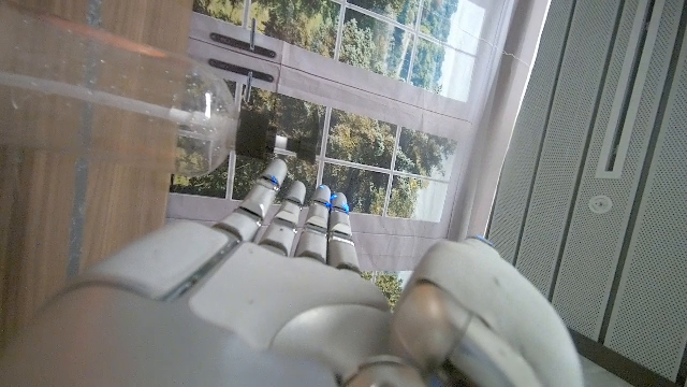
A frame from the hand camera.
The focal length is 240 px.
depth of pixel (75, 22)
0.216 m
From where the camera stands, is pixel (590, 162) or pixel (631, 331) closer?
Pixel (631, 331)
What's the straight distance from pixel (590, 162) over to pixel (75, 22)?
1.621 m
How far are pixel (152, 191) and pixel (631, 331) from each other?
1.598 m
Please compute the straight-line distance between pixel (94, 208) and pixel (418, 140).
0.662 m
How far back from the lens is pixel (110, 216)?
0.320 m
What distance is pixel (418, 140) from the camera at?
0.684 m
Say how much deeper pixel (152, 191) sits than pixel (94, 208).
0.144 m
